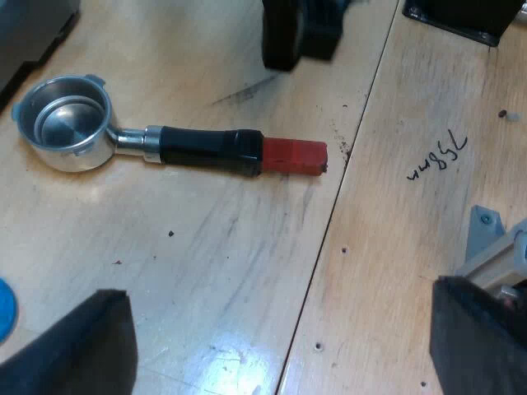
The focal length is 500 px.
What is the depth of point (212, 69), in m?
0.413
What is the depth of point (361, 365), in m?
0.317
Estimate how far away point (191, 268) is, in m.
0.332
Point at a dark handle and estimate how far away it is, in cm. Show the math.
Position in the image: (233, 151)
Edges: (160, 146), (261, 153)
Size in pixels = √((261 - 160)² + (153 - 146)²) = 101 px
Physical size ≈ 7.0 cm
Depth = focal length × physical size / size in pixels = 500 × 7.0 / 101 = 34.7 cm
